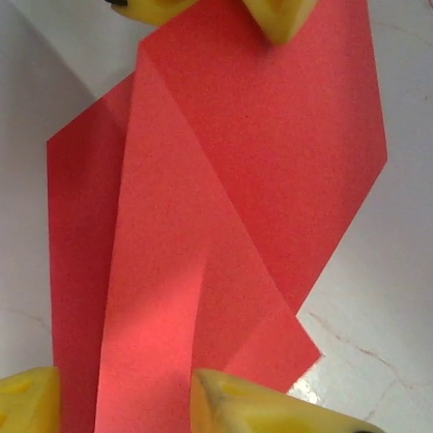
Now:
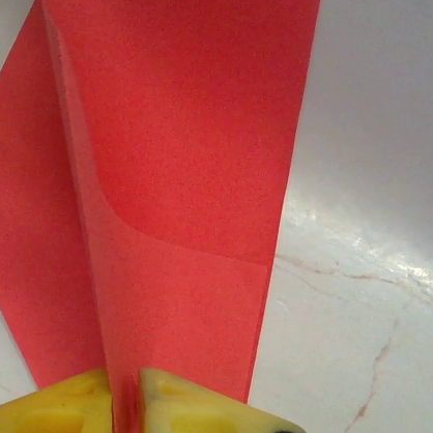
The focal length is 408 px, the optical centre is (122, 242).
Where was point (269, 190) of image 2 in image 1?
[318, 261]
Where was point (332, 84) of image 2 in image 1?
[375, 198]
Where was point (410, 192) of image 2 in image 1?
[409, 300]
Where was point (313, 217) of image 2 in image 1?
[343, 294]
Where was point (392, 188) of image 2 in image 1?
[398, 292]
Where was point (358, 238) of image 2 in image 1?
[370, 322]
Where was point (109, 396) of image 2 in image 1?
on the gripper
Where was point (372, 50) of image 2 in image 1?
[405, 184]
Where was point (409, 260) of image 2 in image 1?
[399, 350]
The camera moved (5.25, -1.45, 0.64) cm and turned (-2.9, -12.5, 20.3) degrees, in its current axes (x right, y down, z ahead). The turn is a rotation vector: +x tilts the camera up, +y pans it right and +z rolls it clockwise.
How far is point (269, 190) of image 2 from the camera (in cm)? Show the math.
Same point in image 1: (318, 261)
Lens distortion: small
Without the rotation = (318, 261) rotated by (2.9, 12.5, -20.3) degrees = (431, 145)
Parallax in x = 431 - 269 = 162 px
Pixels from centre = 431 - 122 = 309 px
Depth = (focal length * move right - pixels from centre * move ahead) / parallax = (408 * 5.25 - 309 * 0.64) / 162 = (2142 - 197.76) / 162 = 1944.24 / 162 = 12.0 cm
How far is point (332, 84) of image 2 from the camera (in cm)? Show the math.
Same point in image 1: (375, 198)
Lens distortion: small
Without the rotation = (375, 198) rotated by (2.9, 12.5, -20.3) degrees = (479, 48)
Parallax in x = 479 - 332 = 147 px
Pixels from centre = 479 - 122 = 357 px
Depth = (focal length * move right - pixels from centre * move ahead) / parallax = (408 * 5.25 - 357 * 0.64) / 147 = (2142 - 228.48) / 147 = 1913.52 / 147 = 13.0 cm
